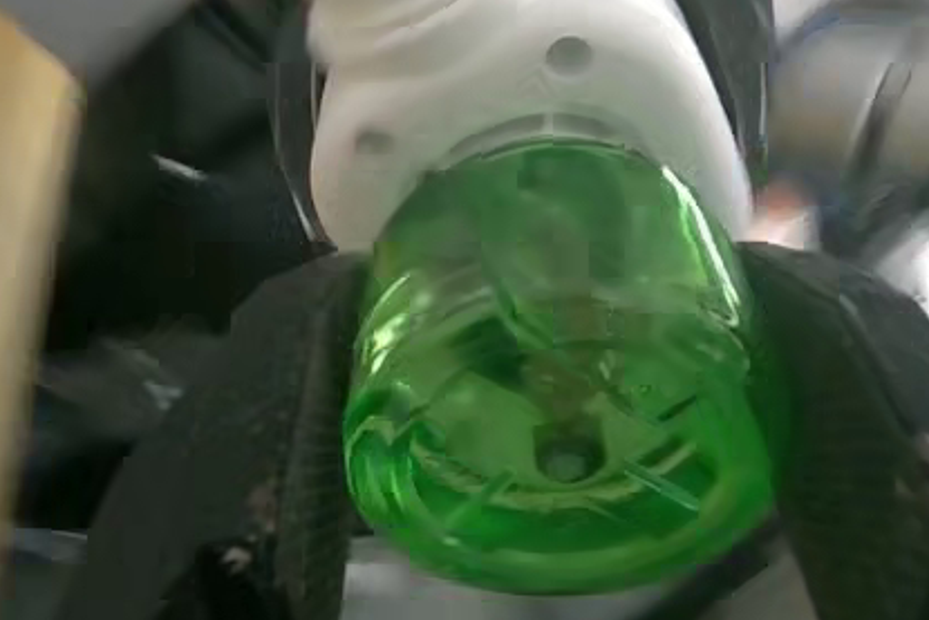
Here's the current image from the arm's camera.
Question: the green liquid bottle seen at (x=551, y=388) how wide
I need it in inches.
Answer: 1.4

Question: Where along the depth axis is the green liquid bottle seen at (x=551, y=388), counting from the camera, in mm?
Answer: 78

